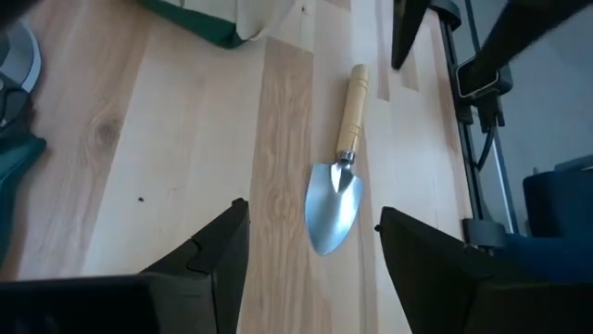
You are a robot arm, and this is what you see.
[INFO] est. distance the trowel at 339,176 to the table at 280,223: 6.2 centimeters
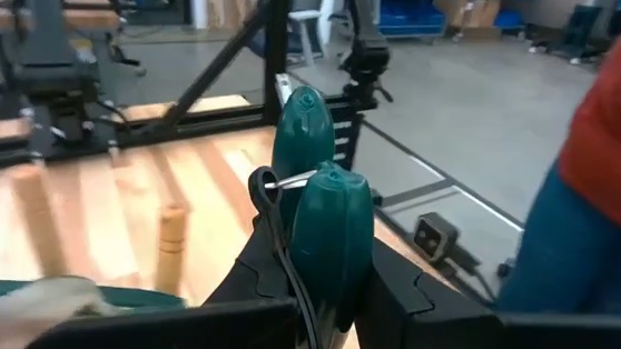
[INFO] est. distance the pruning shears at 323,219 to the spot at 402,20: 525.6 centimeters
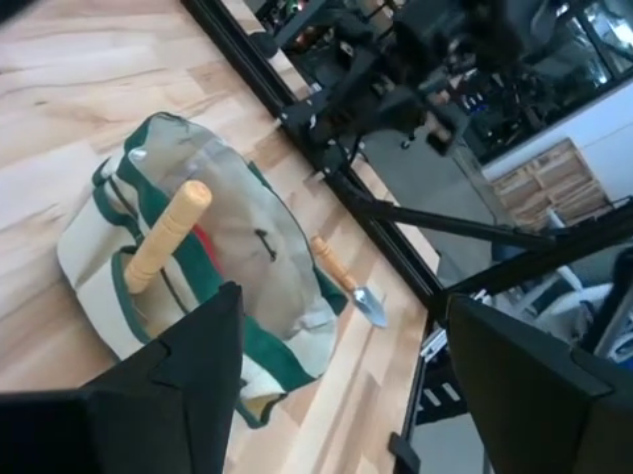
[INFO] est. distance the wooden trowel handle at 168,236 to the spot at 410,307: 54.7 centimeters
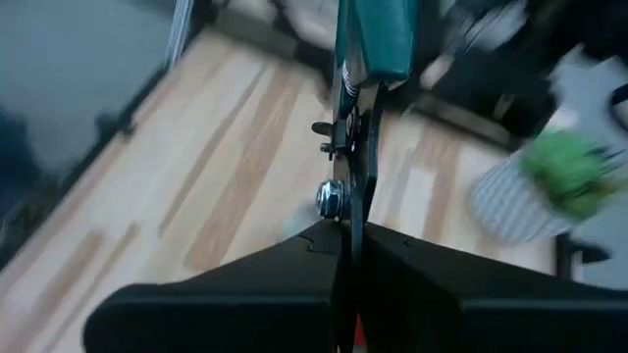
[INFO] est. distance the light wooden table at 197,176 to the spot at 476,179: 47.2 centimeters
